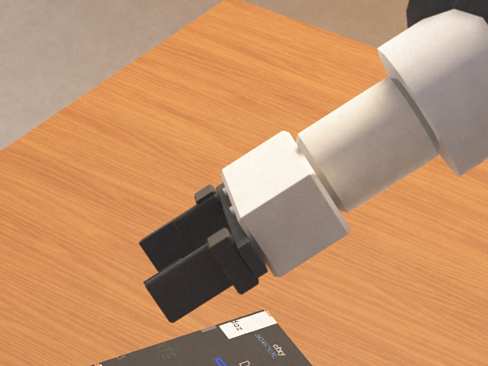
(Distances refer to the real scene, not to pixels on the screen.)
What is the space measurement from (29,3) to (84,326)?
197.9 cm

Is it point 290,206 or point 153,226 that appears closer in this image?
point 290,206

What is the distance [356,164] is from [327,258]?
595 mm

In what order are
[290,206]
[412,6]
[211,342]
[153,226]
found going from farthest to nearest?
[153,226]
[211,342]
[412,6]
[290,206]

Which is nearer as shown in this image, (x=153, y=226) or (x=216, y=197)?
(x=216, y=197)

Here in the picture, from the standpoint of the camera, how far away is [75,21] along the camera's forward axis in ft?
9.83

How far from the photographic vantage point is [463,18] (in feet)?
2.10

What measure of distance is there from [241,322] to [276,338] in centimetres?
3.2

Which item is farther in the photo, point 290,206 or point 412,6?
point 412,6

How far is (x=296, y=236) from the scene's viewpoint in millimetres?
627

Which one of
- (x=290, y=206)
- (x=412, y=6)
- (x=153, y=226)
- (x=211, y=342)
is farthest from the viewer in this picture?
(x=153, y=226)

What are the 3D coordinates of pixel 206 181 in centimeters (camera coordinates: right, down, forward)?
(-3.3, -0.2, 132.2)

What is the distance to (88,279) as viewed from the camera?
1205 mm

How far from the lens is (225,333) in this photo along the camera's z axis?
3.735 ft

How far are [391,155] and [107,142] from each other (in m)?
0.74

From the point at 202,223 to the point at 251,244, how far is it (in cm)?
8.5

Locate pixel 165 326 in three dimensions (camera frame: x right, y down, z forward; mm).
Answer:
(-61, 112, 1161)

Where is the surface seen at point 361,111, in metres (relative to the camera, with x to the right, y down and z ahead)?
(0.051, -0.031, 0.651)

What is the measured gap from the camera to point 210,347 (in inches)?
44.30

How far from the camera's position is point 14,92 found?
277.4 cm

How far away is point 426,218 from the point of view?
4.221ft

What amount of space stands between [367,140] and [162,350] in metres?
0.51

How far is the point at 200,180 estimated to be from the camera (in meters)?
1.32
